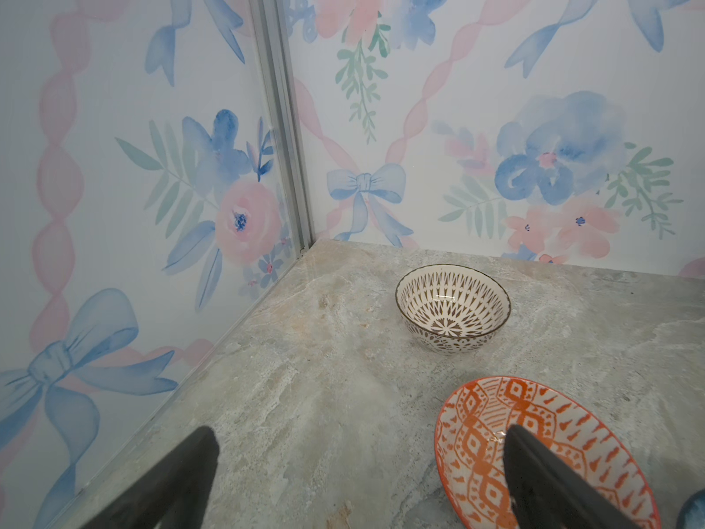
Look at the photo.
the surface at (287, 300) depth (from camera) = 0.416m
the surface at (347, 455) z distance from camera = 0.242m
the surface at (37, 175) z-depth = 0.228m
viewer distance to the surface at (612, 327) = 0.330m
